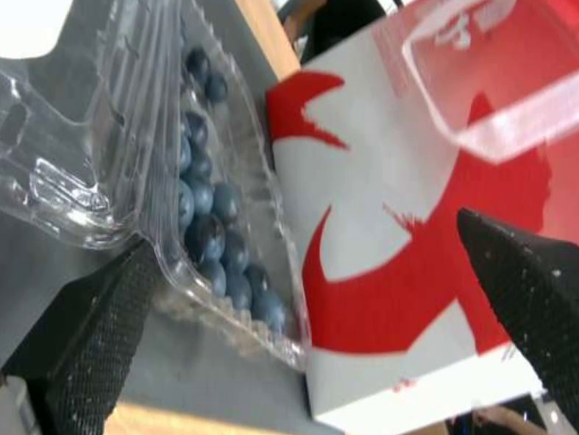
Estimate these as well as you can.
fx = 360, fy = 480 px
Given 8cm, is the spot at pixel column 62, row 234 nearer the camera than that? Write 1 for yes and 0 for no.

0

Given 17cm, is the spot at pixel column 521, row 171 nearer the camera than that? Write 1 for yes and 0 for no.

0

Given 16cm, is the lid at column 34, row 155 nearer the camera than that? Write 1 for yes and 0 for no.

1

